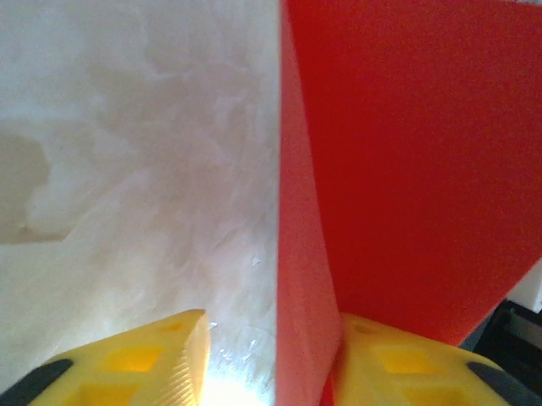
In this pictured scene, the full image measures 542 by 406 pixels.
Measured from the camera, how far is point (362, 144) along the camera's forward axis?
0.088m

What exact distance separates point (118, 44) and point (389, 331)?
0.097 m

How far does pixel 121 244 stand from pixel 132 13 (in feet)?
0.210

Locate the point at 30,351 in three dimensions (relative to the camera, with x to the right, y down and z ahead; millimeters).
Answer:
(-57, 36, 80)

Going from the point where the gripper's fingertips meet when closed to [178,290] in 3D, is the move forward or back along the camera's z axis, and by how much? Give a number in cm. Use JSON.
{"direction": "forward", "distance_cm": 4.1}

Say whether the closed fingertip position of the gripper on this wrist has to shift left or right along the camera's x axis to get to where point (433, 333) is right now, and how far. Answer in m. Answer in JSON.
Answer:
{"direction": "right", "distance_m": 0.042}

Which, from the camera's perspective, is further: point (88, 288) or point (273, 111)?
point (273, 111)

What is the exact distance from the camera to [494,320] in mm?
151

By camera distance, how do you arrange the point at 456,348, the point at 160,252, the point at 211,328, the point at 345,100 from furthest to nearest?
the point at 211,328, the point at 160,252, the point at 345,100, the point at 456,348

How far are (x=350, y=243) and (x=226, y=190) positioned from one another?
7.7cm

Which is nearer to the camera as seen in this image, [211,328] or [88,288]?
[88,288]

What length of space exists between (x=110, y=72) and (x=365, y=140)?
0.068 metres

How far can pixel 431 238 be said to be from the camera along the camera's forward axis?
8.4 cm

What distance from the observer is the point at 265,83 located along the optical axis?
0.550ft

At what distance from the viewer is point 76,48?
0.074 m

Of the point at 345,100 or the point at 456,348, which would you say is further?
the point at 345,100

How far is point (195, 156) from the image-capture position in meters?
0.126

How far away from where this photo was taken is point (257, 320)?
24.0 centimetres

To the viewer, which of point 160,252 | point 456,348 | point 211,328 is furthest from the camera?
point 211,328

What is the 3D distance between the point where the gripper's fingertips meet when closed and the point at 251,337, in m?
0.154

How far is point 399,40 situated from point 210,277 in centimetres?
12.2

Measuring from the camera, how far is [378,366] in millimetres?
62

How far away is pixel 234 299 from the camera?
19.1 cm

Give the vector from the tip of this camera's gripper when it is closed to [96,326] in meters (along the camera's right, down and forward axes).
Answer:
(-0.051, 0.001, 0.004)

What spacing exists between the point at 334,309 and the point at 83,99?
83mm

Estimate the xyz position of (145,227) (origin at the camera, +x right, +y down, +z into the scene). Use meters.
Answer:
(-0.039, 0.007, 0.109)

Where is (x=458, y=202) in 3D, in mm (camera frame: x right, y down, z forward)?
(48, -1, 81)
